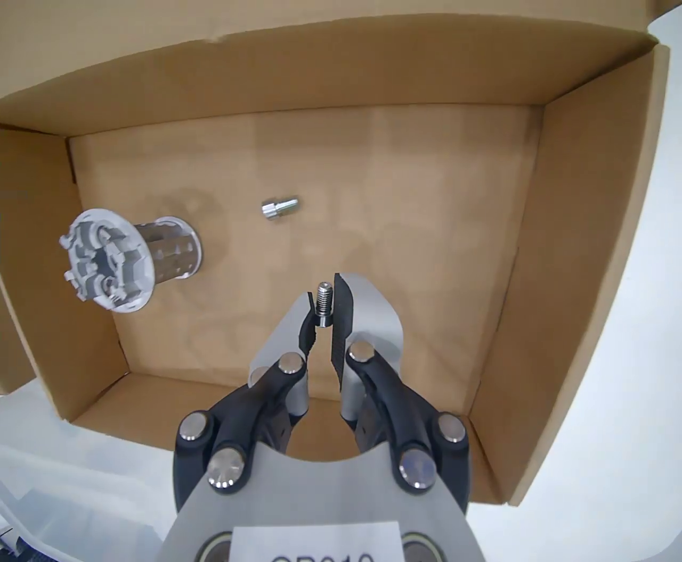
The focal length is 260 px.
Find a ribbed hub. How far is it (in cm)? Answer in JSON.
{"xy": [129, 261], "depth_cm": 13.5}
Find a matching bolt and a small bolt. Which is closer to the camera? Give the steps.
Matching bolt: at (278, 207), depth ≈ 16.3 cm
Small bolt: at (322, 307), depth ≈ 11.4 cm
Comparison: 11.4 < 16.3
Closer: small bolt
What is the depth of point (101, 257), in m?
0.138
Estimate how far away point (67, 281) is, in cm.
17.6
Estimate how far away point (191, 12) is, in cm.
8.5
